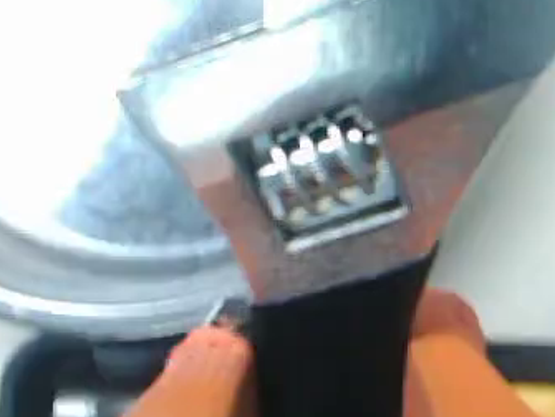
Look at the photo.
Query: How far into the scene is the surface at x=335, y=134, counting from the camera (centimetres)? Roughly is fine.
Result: Estimated at 8 centimetres.
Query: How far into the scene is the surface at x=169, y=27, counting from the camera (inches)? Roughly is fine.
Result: I'd say 11 inches.
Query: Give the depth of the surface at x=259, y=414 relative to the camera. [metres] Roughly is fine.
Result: Looks like 0.11 metres.
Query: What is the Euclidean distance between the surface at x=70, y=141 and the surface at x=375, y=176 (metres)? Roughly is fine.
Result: I'd say 0.21 metres.
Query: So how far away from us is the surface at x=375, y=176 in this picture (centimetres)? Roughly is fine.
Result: Looks like 9 centimetres.
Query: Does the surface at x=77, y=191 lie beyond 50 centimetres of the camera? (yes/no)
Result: no
